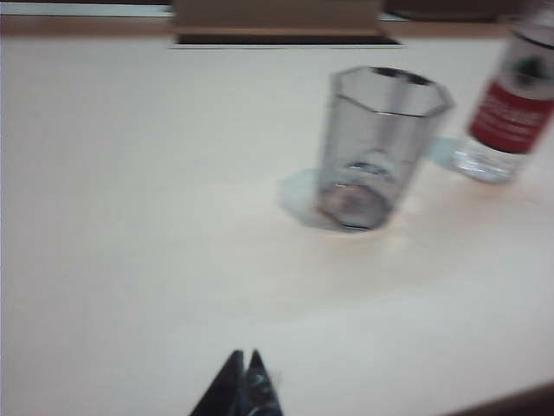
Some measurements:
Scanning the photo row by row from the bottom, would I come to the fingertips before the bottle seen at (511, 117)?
Yep.
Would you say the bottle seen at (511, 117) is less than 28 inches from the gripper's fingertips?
Yep.
